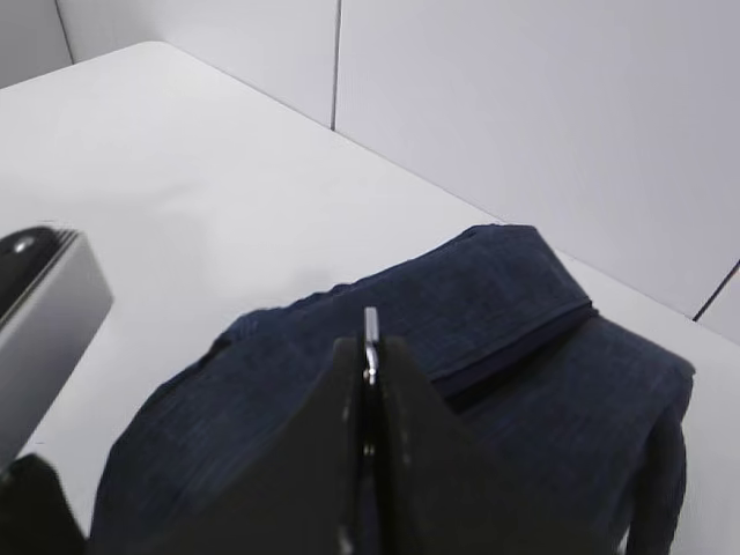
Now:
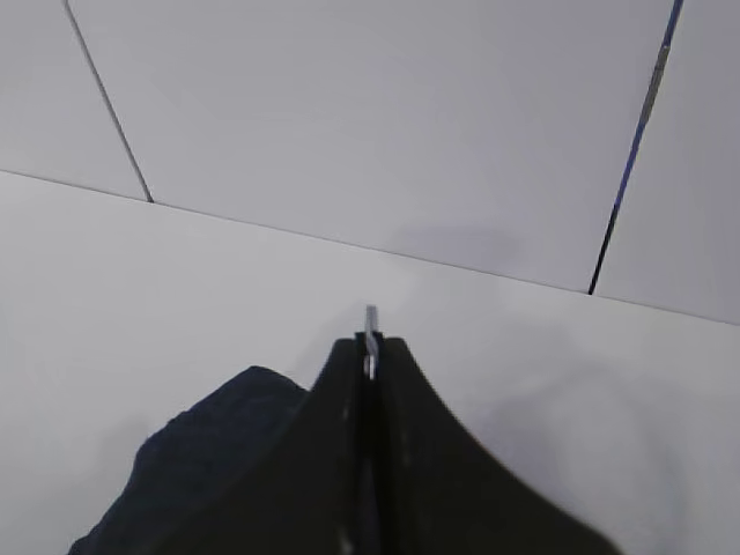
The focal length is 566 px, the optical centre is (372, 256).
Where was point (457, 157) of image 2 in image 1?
[623, 165]
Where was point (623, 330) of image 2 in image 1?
[714, 358]
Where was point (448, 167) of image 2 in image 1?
[611, 171]
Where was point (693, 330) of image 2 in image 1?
out of view
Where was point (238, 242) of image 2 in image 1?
[397, 183]
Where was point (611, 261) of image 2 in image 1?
[724, 296]
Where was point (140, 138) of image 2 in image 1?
[350, 74]
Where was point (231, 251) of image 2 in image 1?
[390, 189]
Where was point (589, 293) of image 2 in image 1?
[693, 319]
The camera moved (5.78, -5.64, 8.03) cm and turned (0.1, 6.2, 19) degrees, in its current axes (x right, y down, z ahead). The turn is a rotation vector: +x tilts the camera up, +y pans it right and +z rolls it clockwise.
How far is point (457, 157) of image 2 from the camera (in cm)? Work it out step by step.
Same point in image 1: (623, 165)
Lens distortion: small
Corrected for the turn = (623, 165) rotated by (-0.1, -6.2, -19) degrees = (513, 105)
Disparity in x = 513 − 457 = 56 px
Pixels from centre = 513 − 372 = 141 px
Depth = (focal length × move right − pixels from centre × move ahead) ÷ disparity = (566 × 5.78 − 141 × 8.03) ÷ 56 = (3271.48 − 1132.23) ÷ 56 = 2139.25 ÷ 56 = 38.2 cm
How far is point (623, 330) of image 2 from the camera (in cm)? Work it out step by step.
Same point in image 1: (714, 358)
Lens distortion: small
Corrected for the turn = (714, 358) rotated by (-0.1, -6.2, -19) degrees = (650, 253)
Disparity in y = 253 − 330 = -77 px
Pixels from centre = 253 − 256 = -3 px
Depth = (focal length × move down − pixels from centre × move ahead) ÷ disparity = (566 × (-5.64) − (-3) × 8.03) ÷ (-77) = (-3192.24 − (-24.09)) ÷ (-77) = -3168.15 ÷ (-77) = 41.1 cm
